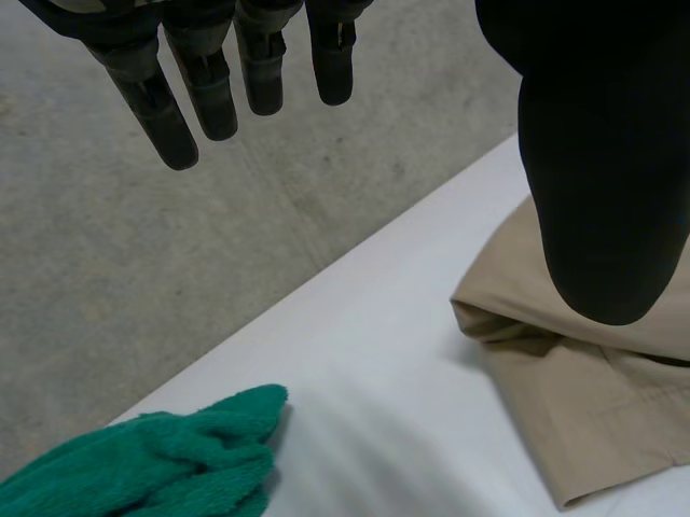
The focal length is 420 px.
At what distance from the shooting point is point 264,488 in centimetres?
31.4

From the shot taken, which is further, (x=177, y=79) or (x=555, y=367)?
(x=177, y=79)

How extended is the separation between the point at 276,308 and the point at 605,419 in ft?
1.635

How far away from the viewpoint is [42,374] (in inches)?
21.92

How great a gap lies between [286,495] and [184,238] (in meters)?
0.421

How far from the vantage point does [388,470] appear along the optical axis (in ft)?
0.903

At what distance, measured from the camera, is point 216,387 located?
0.512 m

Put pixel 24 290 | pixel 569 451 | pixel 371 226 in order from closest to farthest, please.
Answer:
pixel 569 451, pixel 24 290, pixel 371 226

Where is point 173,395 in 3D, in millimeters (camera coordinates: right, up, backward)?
(-230, -178, -559)

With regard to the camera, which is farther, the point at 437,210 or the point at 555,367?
the point at 437,210

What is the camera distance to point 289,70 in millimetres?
652

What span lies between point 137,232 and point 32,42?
25.5 cm

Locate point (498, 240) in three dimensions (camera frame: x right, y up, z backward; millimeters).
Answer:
(116, 16, -320)

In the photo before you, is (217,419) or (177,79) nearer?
(217,419)

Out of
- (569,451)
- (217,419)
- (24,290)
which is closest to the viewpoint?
(569,451)

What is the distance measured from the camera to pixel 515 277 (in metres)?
0.286

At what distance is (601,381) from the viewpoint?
9.39 inches

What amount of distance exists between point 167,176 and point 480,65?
1.995 ft

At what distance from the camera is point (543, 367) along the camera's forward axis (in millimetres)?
261

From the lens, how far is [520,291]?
27.6 cm

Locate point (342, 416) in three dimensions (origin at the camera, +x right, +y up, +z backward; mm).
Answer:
(-3, -125, -342)

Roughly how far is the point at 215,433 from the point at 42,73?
50.6 centimetres

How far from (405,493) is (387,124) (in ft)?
2.019
